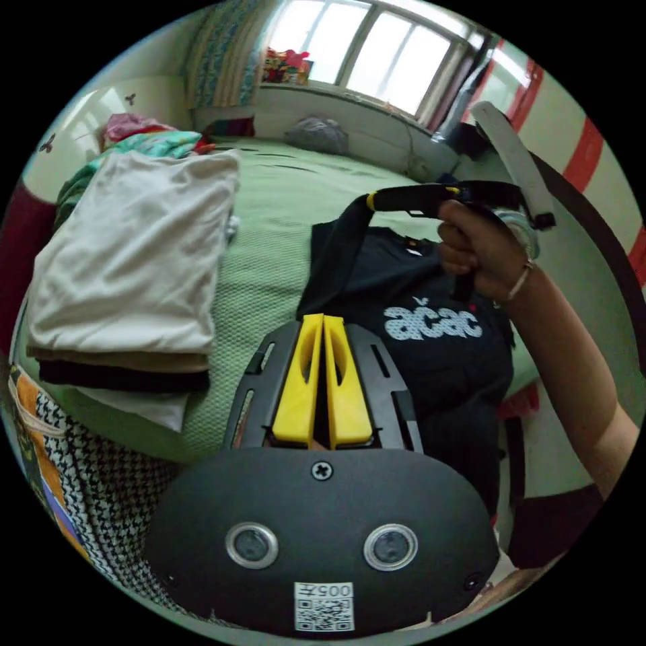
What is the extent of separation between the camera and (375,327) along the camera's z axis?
41.6 cm

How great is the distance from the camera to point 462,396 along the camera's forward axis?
0.398 metres

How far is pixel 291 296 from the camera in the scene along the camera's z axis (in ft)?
1.312

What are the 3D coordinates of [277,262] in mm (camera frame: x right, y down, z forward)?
(-116, -155, 422)

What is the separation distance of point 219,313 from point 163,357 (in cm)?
14.9

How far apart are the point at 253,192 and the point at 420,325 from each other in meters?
0.720

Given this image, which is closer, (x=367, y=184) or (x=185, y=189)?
(x=185, y=189)

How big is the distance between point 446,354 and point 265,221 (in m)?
0.618

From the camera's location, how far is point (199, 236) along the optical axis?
0.245m

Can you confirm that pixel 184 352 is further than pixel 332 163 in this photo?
No

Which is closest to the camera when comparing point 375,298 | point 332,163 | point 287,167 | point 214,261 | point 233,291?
point 214,261

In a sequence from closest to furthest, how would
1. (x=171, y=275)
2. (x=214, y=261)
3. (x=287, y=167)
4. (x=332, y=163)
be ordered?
(x=171, y=275) → (x=214, y=261) → (x=287, y=167) → (x=332, y=163)

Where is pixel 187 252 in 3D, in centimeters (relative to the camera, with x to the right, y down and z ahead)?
(-21.8, -12.0, 23.5)

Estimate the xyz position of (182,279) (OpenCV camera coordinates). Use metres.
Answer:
(-0.219, -0.074, 0.233)

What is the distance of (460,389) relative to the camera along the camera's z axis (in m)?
0.401

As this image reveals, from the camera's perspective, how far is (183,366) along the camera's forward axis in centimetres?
23.6

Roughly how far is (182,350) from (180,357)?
0.60 inches

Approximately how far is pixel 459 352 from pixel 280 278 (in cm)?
50.7

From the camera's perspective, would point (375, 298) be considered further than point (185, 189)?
Yes

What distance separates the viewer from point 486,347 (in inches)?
19.77

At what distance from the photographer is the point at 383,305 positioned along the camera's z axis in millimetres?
455

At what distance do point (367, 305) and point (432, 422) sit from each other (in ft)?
1.040

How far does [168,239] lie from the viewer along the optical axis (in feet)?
0.686
